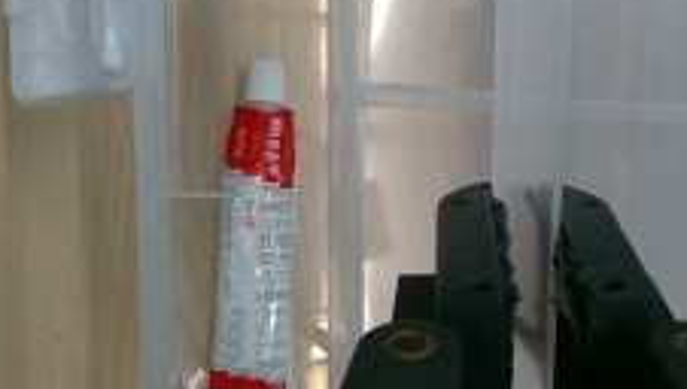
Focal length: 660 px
Q1. Camera-to-red-and-white tube range? Roughly is fine. Tell me briefly.
A1. Somewhere near 0.25 meters.

Q2. The surface at (x=59, y=335) is how far from the camera? Roughly is fine. Answer in a sentence.
A2. That's 0.25 meters.

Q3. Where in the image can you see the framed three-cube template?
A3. This photo doesn't show any framed three-cube template.

Q4. Depth reading at the surface at (x=92, y=287)? Roughly is fine. Tell me briefly.
A4. Looks like 0.26 meters.

